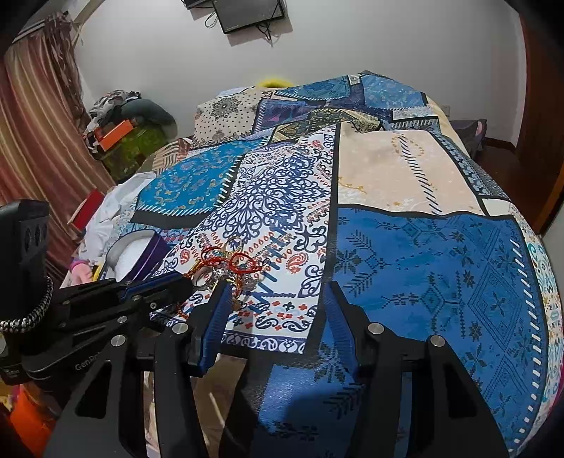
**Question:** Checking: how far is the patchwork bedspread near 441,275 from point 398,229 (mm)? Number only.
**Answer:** 56

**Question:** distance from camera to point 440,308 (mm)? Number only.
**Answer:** 94

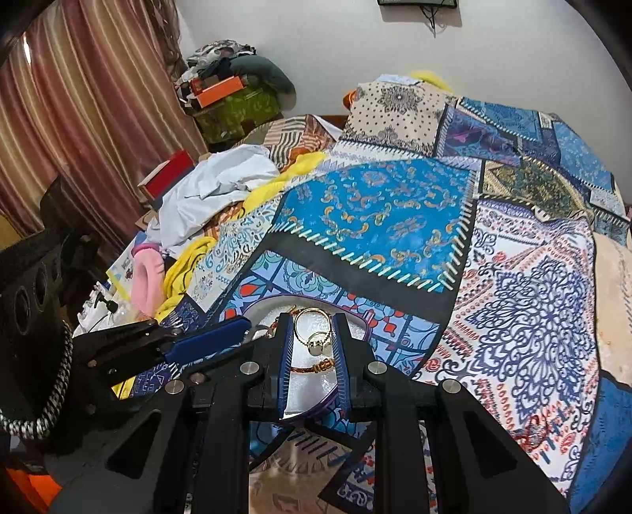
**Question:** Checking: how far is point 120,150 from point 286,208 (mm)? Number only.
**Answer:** 1649

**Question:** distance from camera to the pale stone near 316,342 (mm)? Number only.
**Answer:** 172

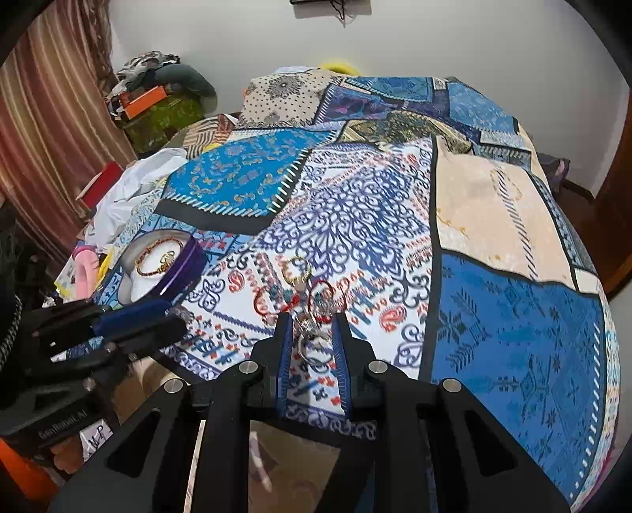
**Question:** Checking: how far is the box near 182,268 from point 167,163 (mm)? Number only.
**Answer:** 853

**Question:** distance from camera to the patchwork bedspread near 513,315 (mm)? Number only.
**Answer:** 119

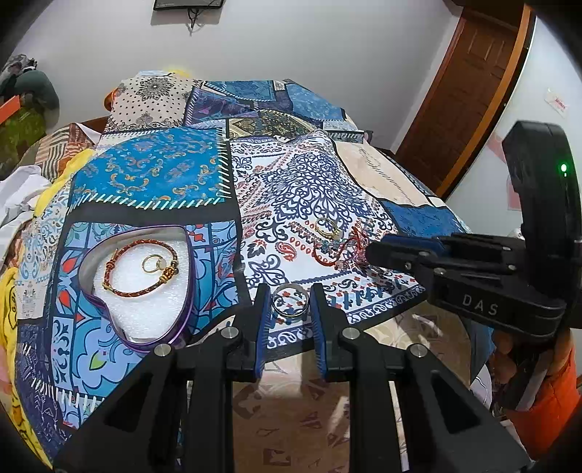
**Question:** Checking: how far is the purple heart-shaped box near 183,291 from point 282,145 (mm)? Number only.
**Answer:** 266

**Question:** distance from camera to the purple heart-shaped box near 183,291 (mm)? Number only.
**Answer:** 135

